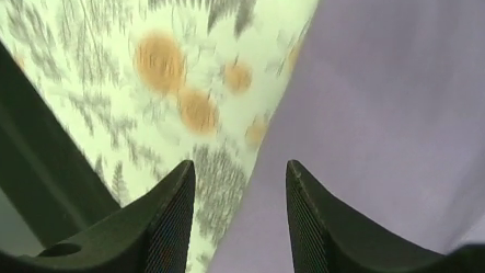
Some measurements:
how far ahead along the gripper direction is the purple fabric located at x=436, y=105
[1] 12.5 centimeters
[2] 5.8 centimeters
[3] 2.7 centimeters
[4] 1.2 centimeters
2
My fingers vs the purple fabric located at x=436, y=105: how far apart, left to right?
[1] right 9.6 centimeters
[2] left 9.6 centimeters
1
